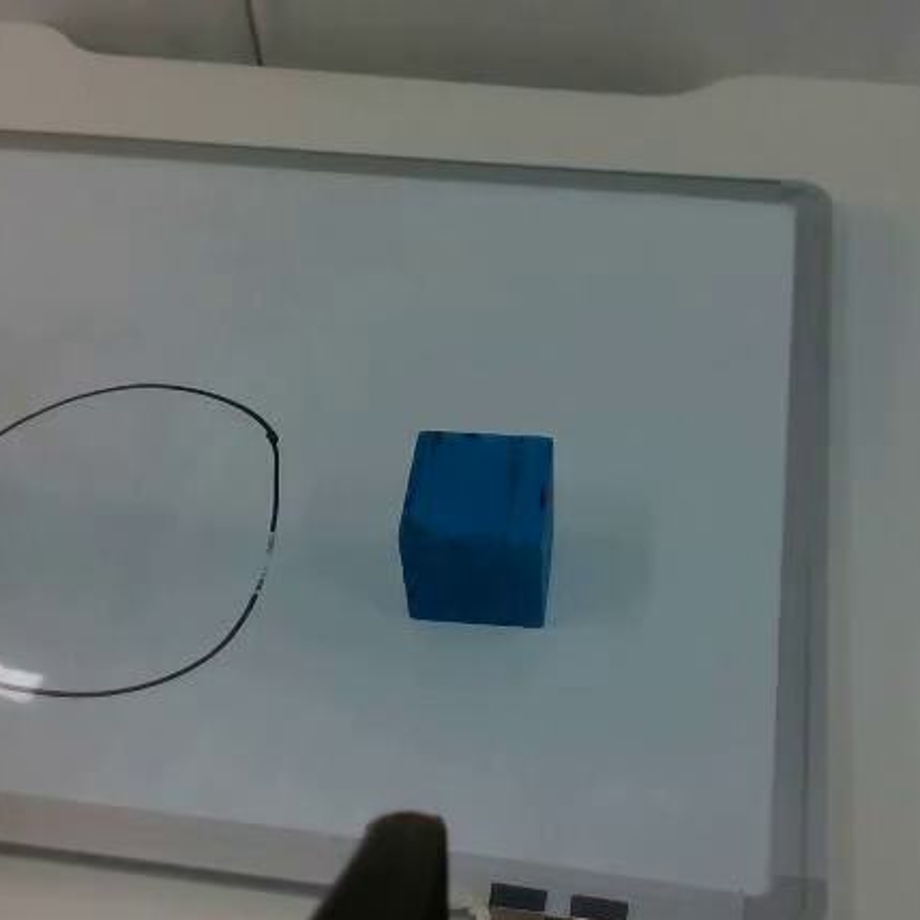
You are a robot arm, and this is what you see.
The blue cube is roughly 5.0 centimetres across.
The blue cube has a depth from the camera of 42.9 centimetres.
